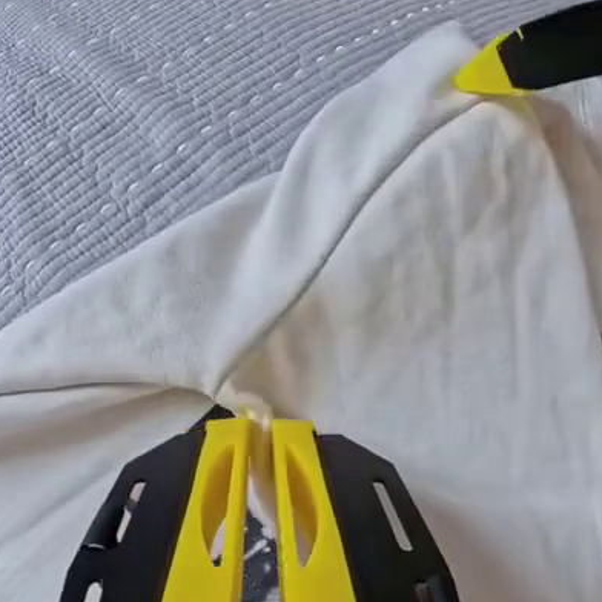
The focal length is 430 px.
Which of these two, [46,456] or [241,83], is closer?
[46,456]

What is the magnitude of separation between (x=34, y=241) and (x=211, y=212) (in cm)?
10.3

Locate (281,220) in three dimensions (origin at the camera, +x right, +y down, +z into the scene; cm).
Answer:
(-0.9, -3.9, 21.1)

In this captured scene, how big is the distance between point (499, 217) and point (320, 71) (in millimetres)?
144

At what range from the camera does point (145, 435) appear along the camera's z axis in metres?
0.18

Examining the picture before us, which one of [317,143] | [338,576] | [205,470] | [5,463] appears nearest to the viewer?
[338,576]

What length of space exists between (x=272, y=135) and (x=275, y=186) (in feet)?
0.14

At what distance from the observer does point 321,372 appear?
191 mm

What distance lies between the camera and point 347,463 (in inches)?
3.89

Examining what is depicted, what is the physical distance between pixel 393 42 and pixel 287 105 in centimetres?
10.0

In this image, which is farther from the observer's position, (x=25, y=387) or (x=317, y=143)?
(x=317, y=143)

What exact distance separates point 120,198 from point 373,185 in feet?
0.44

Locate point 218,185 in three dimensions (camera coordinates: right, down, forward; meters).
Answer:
(-0.043, -0.064, 0.232)

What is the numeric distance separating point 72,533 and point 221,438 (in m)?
0.13

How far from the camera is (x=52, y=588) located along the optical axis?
15.1 centimetres

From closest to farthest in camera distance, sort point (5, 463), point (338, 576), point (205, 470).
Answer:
point (338, 576), point (205, 470), point (5, 463)

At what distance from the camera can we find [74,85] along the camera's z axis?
256 mm

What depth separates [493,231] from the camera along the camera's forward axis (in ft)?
0.70

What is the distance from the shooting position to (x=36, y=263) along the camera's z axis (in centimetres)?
21.1

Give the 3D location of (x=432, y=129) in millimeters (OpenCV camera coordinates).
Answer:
(69, -93, 222)

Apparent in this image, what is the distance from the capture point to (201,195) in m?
0.23

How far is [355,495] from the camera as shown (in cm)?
8.8
